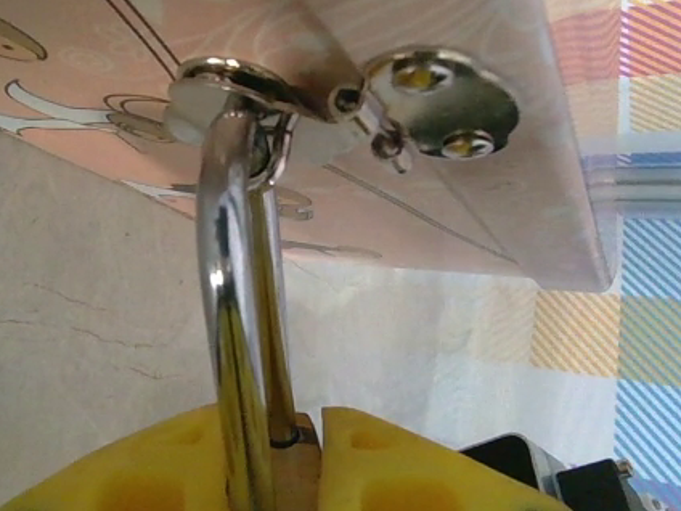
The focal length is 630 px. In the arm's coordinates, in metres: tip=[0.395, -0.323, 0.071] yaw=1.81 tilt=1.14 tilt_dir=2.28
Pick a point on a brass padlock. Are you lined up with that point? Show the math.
Brass padlock: at (305, 463)
Where the gripper would land if lowered straight down: (48, 400)
Error right in the picture ~ -0.016 m (as if seen from straight overhead; perspective puts the point's pixel right of the landing spot)
Error up in the picture ~ 0.006 m (as if seen from straight overhead; perspective puts the point's pixel below the landing spot)
Picture right, in the arm's axes = (cos(yaw), sin(yaw)) = (cos(1.81), sin(1.81)) = (-0.237, 0.972)
Picture up, in the arm's axes = (-sin(yaw), cos(yaw)) = (-0.972, -0.237)
Move = error right * picture right + error up * picture up = -0.016 * (-0.237, 0.972) + 0.006 * (-0.972, -0.237) = (-0.002, -0.017) m
Target = tip + move = (0.395, -0.323) + (-0.002, -0.017) = (0.393, -0.340) m
Distance to move = sqrt((-0.002)**2 + (-0.017)**2) = 0.017 m
Lined up (within 0.02 m)? 0.017 < 0.02, so yes
